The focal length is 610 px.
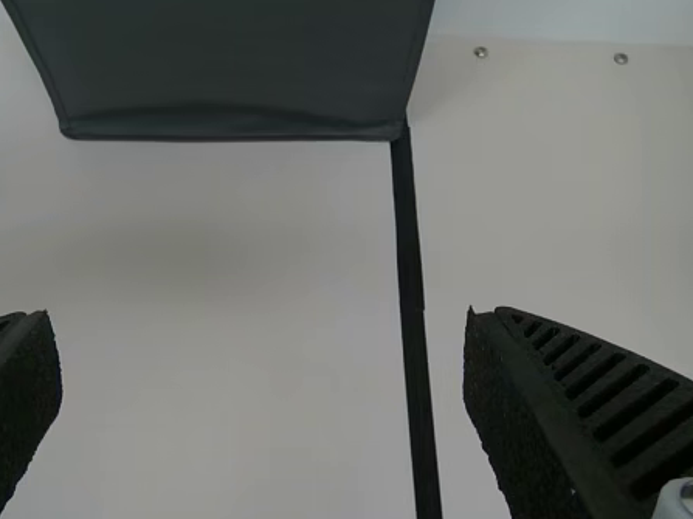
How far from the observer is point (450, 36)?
61.3 centimetres

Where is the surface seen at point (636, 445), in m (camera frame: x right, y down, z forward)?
(0.037, 0.024, 0.079)

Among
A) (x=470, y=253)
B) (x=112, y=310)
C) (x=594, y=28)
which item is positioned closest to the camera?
(x=112, y=310)

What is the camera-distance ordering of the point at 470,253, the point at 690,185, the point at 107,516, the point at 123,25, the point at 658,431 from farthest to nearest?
the point at 690,185
the point at 470,253
the point at 123,25
the point at 107,516
the point at 658,431

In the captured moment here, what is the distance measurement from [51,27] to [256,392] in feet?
0.965

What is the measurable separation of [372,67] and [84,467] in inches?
13.95

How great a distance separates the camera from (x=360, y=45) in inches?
17.63

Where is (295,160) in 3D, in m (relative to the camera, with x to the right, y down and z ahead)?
(-0.045, -0.085, 0.526)

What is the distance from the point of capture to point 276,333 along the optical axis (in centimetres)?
45.1

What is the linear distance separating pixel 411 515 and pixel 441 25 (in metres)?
0.448

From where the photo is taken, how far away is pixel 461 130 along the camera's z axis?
56.0cm

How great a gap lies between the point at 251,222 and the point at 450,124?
205 mm

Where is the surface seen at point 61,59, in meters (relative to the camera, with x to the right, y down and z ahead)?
(-0.212, -0.149, 0.444)

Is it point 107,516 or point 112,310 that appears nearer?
point 107,516

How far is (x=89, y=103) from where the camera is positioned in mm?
485

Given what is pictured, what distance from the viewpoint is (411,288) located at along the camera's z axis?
481 mm

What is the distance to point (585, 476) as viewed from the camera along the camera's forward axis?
74 mm

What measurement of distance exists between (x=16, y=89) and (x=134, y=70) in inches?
6.24

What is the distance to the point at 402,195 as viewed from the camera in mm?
521

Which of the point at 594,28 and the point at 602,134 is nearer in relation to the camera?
the point at 602,134

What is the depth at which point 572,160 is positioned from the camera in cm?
55.8

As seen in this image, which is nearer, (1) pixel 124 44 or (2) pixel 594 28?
(1) pixel 124 44
